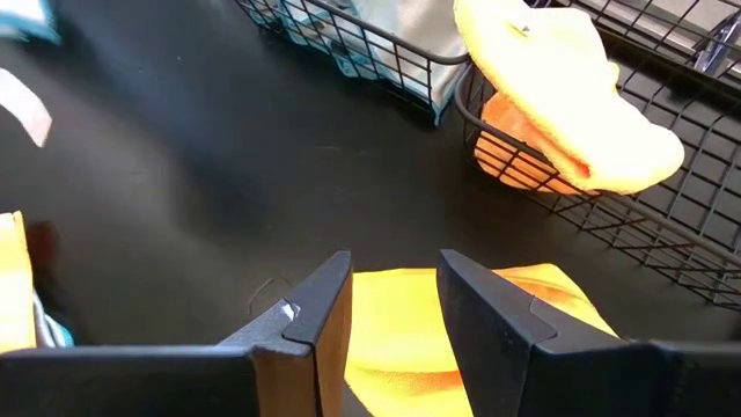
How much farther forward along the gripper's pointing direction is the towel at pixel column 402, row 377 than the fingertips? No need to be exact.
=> 13 centimetres
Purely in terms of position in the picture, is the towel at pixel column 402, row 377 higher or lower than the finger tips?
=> lower
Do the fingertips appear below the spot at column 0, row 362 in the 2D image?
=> no
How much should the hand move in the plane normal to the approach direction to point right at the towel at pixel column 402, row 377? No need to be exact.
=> right: 2 centimetres / down: 17 centimetres
